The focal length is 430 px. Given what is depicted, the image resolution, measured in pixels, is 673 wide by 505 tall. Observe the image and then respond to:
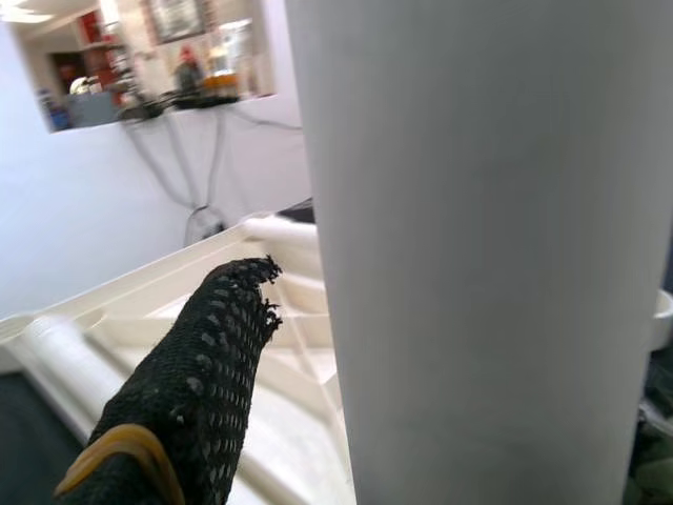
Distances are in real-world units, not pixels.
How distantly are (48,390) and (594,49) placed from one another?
1.255 feet

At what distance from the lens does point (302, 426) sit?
0.818 ft

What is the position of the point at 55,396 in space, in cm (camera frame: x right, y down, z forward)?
(-20.5, 10.8, 31.2)

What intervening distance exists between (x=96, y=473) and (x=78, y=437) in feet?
0.921

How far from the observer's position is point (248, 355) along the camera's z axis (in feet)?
0.247

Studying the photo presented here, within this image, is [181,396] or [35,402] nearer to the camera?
[181,396]

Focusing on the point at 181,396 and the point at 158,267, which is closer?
the point at 181,396

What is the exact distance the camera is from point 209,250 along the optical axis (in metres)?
0.478

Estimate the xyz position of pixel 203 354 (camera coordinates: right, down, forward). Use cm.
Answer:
(-2.0, 1.6, 6.5)

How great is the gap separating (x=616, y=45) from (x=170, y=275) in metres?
0.430

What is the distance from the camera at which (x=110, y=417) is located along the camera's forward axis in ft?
0.202

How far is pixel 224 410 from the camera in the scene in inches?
2.60

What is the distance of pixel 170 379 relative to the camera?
6.1 centimetres

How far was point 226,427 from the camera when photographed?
0.066 metres

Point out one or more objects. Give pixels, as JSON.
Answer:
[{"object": "leg", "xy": [472, 262]}]

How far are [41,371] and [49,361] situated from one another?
0.011m

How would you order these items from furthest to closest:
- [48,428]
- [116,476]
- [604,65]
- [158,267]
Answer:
[158,267], [48,428], [604,65], [116,476]

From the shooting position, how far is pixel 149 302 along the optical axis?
0.400 meters
